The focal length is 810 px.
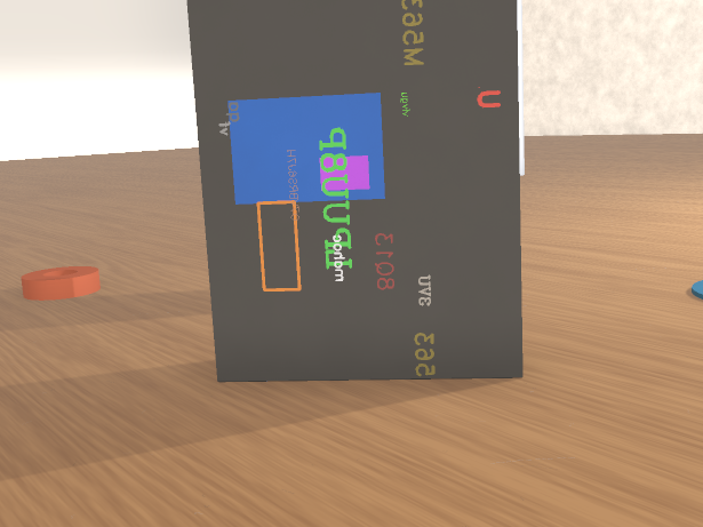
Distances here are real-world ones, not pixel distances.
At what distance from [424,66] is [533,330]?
0.219 meters

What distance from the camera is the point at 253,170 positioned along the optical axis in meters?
0.469

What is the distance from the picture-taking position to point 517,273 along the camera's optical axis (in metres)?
0.464

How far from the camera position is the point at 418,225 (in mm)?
465

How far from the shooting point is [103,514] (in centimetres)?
33.4

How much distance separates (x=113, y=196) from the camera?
1894 millimetres

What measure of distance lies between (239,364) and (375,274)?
10.0 cm

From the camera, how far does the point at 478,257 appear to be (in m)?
0.464

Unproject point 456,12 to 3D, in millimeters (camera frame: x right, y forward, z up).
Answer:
(57, 441, 137)

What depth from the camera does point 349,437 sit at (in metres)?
0.401

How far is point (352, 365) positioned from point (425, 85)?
0.553 ft

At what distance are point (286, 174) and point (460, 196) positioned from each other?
0.100 meters

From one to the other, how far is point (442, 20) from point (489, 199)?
10.2cm

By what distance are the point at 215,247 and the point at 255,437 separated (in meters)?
0.125

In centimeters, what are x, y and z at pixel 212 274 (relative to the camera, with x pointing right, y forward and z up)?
(-8.3, 48.4, -0.7)

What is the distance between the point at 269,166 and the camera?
1.535ft

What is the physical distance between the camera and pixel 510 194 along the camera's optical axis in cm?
45.6

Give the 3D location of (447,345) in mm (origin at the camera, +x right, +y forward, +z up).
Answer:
(56, 476, -48)
